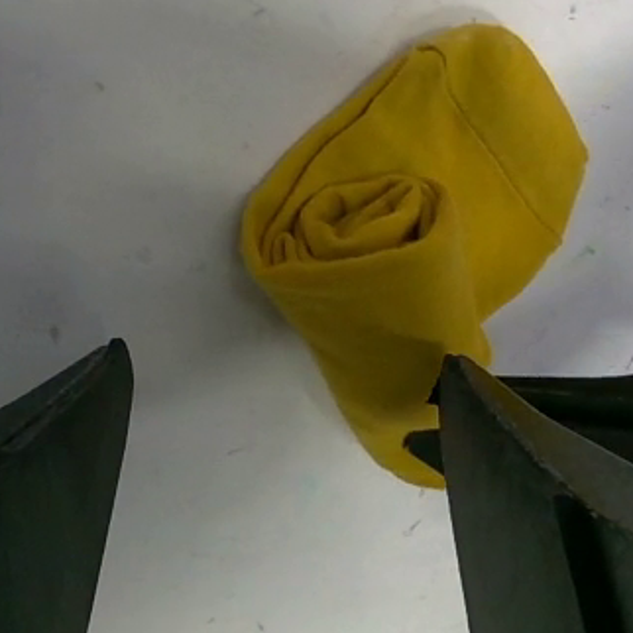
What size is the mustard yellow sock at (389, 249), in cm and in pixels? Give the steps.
Real size ~ 9.1 cm
Edges: (326, 382), (497, 28)
Size in the image = sqrt((497 - 326)**2 + (382 - 28)**2) = 393 px
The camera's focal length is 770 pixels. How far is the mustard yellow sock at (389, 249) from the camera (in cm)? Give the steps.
Depth = focal length * real size / size in the image = 770 * 9.1 / 393 = 17.8 cm
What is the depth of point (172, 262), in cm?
16.6
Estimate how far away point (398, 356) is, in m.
0.167
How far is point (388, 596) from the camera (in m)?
0.264
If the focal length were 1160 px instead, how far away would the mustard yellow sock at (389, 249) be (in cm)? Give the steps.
Depth = focal length * real size / size in the image = 1160 * 9.1 / 393 = 26.9 cm
